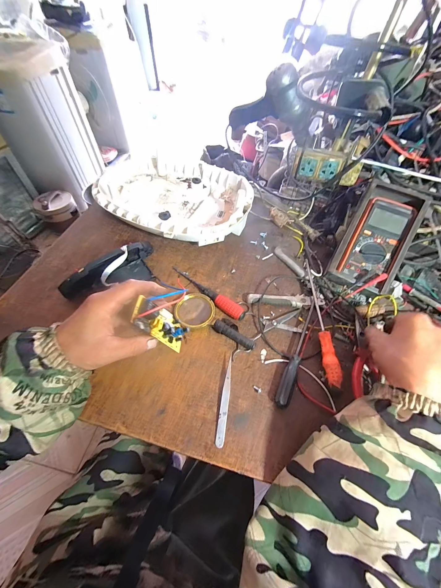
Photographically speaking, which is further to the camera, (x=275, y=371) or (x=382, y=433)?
(x=275, y=371)

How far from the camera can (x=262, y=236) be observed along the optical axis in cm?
53.6

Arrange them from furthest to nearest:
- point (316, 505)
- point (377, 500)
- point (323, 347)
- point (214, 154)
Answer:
point (214, 154) > point (323, 347) > point (316, 505) > point (377, 500)

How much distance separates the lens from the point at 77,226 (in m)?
0.510

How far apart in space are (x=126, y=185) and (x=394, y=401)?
0.643 metres

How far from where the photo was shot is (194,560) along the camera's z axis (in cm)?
41.9

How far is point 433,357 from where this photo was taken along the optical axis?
26.4cm

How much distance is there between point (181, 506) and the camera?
492 mm

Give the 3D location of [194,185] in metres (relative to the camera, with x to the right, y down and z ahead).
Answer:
(-0.065, -0.267, 0.582)

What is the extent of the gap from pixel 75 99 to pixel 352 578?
7.031 feet

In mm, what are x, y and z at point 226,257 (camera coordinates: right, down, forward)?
(13, -76, 494)

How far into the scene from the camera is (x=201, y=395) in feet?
1.123

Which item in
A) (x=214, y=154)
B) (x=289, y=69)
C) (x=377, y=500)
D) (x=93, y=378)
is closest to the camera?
(x=377, y=500)

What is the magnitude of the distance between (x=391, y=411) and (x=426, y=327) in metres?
0.117

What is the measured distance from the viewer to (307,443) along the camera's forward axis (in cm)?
27.8

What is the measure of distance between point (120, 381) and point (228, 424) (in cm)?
16.5

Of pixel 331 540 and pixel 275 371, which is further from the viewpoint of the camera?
pixel 275 371

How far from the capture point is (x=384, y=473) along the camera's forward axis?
229 mm

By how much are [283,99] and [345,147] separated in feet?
0.571

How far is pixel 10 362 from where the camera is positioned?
240 millimetres

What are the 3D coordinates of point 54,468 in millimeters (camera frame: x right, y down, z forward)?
(-657, 693, 938)

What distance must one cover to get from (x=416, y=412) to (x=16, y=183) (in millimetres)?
1927
